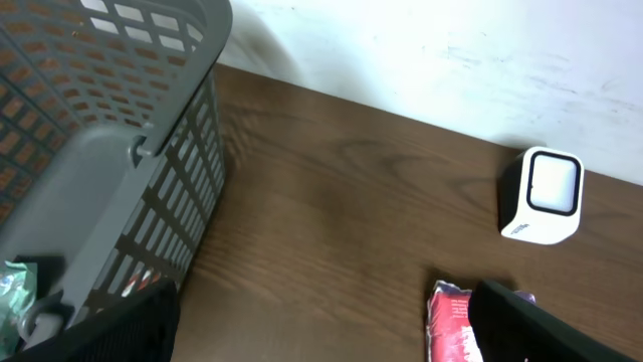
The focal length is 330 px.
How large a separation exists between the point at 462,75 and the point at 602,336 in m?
0.406

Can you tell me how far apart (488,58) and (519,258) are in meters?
0.291

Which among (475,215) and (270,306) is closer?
(270,306)

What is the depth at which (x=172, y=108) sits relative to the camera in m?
0.192

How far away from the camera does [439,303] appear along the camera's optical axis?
38.9cm

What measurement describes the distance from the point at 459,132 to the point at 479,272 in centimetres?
23.7

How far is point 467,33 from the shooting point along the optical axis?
0.405m

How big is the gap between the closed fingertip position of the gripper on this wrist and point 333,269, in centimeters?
36.4

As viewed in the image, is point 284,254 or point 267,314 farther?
point 284,254

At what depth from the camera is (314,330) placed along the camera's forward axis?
16.30 inches

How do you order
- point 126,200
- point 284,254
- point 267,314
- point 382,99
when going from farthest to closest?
point 382,99
point 284,254
point 267,314
point 126,200

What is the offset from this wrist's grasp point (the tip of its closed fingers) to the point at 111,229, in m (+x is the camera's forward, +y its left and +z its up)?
(0.075, 0.111, 0.008)

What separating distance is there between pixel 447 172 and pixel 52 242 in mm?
561

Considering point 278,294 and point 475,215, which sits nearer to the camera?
point 278,294

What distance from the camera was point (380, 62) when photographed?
0.482 metres

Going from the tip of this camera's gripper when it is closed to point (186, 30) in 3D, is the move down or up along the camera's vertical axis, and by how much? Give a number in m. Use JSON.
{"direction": "up", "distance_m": 0.166}

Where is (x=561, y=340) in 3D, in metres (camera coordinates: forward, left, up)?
(0.061, -0.045, -0.030)

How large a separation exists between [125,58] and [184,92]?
21.8 centimetres

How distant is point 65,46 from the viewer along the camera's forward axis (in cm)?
35.3

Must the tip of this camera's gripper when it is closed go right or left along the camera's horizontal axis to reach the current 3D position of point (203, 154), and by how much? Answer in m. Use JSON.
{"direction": "left", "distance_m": 0.114}

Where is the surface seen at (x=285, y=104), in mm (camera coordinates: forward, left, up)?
(561, 66, 133)

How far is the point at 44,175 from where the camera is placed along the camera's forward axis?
42.5cm

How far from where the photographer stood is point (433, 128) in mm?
567

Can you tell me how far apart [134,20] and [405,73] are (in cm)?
35.2

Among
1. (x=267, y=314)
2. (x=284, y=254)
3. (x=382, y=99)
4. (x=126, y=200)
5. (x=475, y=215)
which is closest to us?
(x=126, y=200)

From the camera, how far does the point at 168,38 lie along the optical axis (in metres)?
0.323

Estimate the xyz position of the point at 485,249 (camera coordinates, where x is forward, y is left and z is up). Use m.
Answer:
(0.482, -0.240, -0.101)
